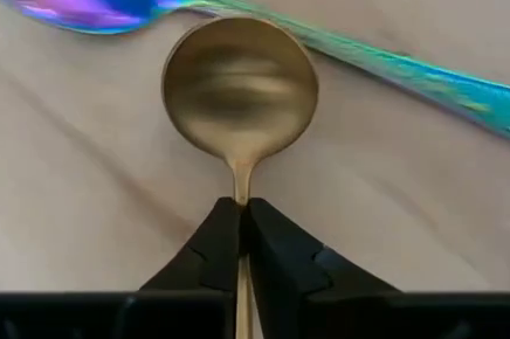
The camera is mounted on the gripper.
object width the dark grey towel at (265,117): no dark grey towel in view
